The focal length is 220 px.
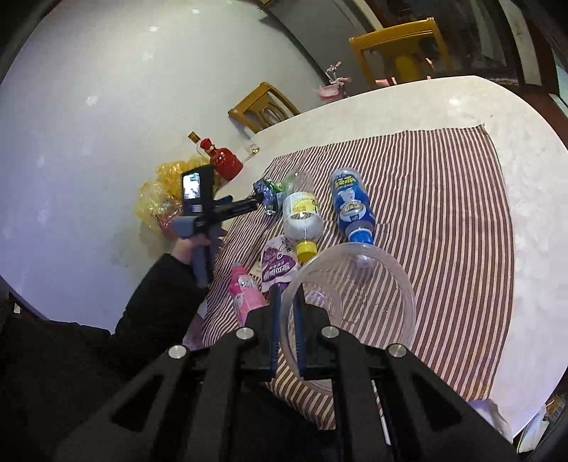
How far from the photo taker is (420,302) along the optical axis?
205mm

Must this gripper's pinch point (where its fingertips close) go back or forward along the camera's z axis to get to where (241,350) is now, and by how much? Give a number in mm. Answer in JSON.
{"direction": "back", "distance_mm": 58}

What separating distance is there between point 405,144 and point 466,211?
0.201m

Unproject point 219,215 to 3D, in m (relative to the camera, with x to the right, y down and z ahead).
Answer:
(-0.113, -0.032, 0.345)

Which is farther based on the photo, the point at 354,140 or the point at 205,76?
the point at 205,76

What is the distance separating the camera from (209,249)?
366mm

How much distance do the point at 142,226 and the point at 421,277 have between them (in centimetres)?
103.9

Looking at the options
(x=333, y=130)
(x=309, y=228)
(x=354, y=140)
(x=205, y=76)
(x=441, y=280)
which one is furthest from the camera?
(x=205, y=76)

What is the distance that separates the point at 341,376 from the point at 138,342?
0.403 metres

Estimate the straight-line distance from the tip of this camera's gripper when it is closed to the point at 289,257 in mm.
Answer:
226

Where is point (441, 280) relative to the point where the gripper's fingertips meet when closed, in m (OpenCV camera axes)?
(0.176, 0.016, 0.073)

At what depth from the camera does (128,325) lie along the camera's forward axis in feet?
0.980

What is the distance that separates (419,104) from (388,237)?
403 millimetres

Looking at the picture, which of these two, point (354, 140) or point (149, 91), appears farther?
point (149, 91)

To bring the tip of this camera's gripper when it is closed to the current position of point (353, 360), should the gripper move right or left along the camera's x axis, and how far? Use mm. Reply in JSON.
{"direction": "right", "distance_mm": 21}

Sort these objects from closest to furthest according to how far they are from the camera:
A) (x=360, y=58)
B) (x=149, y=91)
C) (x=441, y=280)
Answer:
(x=441, y=280) < (x=360, y=58) < (x=149, y=91)

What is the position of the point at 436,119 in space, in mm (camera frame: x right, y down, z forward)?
(320, -250, 338)

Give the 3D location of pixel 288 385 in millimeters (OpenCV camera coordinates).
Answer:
(0, 196, 235)

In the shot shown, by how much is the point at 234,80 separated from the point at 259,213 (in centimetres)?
111.6

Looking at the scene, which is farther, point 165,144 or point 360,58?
point 165,144

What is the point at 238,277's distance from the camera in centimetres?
36.2

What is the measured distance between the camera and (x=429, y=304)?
0.196m

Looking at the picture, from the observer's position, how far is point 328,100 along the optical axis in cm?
138.8

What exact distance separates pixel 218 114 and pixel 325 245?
1096 millimetres

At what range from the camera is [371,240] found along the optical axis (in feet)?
0.853

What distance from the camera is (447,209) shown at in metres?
0.239

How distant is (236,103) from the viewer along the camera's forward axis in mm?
1126
